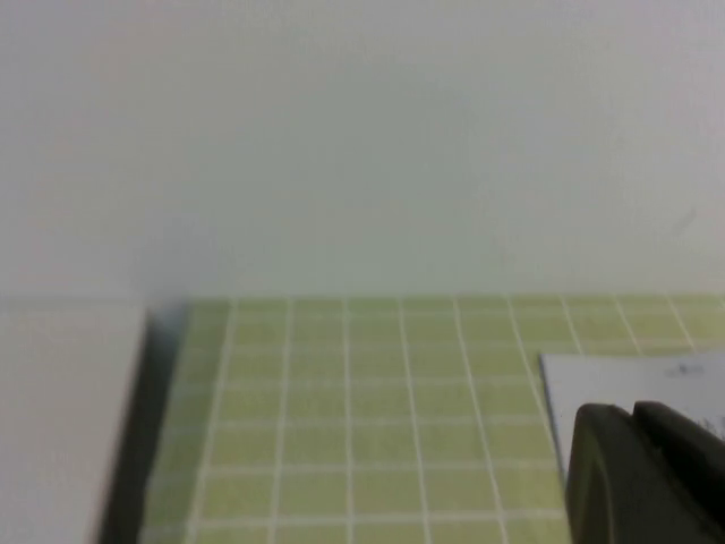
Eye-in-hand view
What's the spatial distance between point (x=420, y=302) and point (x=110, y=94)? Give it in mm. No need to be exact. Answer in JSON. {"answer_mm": 319}
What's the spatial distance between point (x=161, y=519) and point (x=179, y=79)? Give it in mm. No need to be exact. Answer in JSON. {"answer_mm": 309}
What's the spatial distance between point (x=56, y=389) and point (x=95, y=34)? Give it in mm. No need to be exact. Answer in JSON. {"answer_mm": 271}
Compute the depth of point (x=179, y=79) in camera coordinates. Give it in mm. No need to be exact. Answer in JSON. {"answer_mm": 503}
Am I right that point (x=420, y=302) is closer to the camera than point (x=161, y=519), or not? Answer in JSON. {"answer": false}
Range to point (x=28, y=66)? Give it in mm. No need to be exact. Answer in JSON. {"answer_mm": 490}
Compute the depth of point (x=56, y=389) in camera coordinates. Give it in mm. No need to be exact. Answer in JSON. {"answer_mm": 545}
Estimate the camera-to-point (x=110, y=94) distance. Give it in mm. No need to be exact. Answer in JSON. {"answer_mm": 507}
